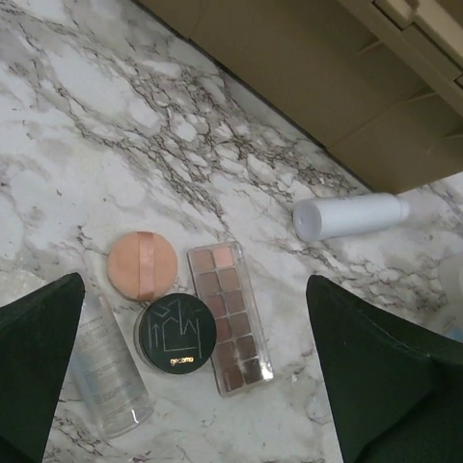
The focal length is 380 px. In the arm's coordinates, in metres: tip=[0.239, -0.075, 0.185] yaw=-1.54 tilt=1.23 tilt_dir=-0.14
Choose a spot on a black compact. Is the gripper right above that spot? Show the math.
Black compact: pixel (175, 338)
Spot straight below the gripper: (116, 319)
Gap right in the picture ≈ 0.047 m
Gap up in the picture ≈ -0.011 m
Picture right, in the arm's axes = (cos(yaw), sin(yaw)) = (cos(-1.54), sin(-1.54)) = (0.031, -1.000)
Picture up, in the arm's axes = (-sin(yaw), cos(yaw)) = (1.000, 0.031)
Move = gap right * picture right + gap up * picture up = 0.047 * (0.031, -1.000) + (-0.011) * (1.000, 0.031) = (-0.010, -0.047) m
Target = tip + move = (0.239, -0.075) + (-0.010, -0.047) = (0.229, -0.122) m
Distance to move = sqrt((-0.010)^2 + (-0.047)^2) = 0.048 m
Lined up (within 0.02 m)? 0.048 >= 0.02, so no
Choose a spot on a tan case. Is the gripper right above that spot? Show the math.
Tan case: pixel (402, 86)
Spot straight below the gripper: (116, 319)
Gap right in the picture ≈ 0.216 m
Gap up in the picture ≈ 0.203 m
Picture right, in the arm's axes = (cos(yaw), sin(yaw)) = (cos(-1.54), sin(-1.54)) = (0.031, -1.000)
Picture up, in the arm's axes = (-sin(yaw), cos(yaw)) = (1.000, 0.031)
Move = gap right * picture right + gap up * picture up = 0.216 * (0.031, -1.000) + 0.203 * (1.000, 0.031) = (0.210, -0.210) m
Target = tip + move = (0.239, -0.075) + (0.210, -0.210) = (0.449, -0.285) m
Distance to move = sqrt(0.210^2 + (-0.210)^2) = 0.297 m
Lined up (within 0.02 m)? 0.297 >= 0.02, so no
